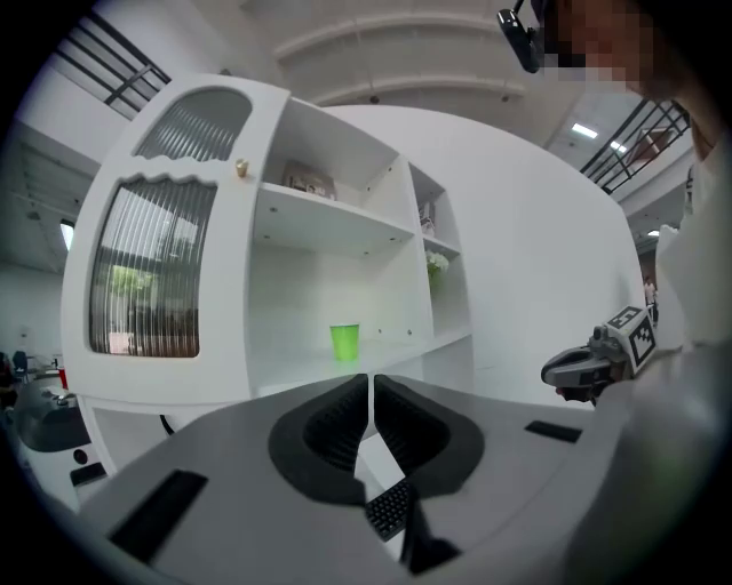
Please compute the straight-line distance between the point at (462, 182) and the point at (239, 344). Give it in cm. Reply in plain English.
A straight line from the point at (462, 182) to the point at (239, 344) would be 105.8 cm long.

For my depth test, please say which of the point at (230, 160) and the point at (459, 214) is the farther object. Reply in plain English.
Depth comparison of the point at (230, 160) and the point at (459, 214): the farther is the point at (459, 214).

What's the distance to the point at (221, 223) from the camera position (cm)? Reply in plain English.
The point at (221, 223) sits 18.4 cm from the camera.

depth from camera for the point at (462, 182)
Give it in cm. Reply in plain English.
Along the camera's viewing axis, the point at (462, 182) is 73.5 cm out.

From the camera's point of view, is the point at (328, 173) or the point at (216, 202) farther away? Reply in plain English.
Depth comparison of the point at (216, 202) and the point at (328, 173): the farther is the point at (328, 173).

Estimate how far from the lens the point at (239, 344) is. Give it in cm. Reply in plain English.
The depth of the point at (239, 344) is 18.5 cm.

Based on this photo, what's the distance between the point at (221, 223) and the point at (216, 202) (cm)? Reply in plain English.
The distance from the point at (221, 223) to the point at (216, 202) is 3.4 cm.

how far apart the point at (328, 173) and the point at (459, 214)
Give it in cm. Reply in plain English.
The point at (328, 173) and the point at (459, 214) sit about 63.3 cm from each other.

